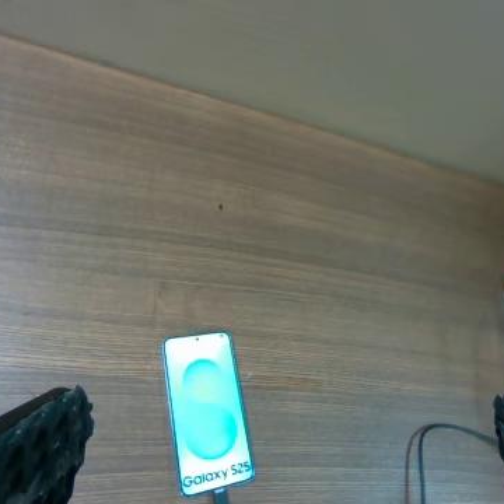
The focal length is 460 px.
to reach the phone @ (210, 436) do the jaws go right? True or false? false
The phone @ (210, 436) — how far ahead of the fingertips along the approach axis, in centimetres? Estimated 24 centimetres.
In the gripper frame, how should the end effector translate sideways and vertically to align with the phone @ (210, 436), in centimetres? You'd move 8 centimetres left and 27 centimetres down.
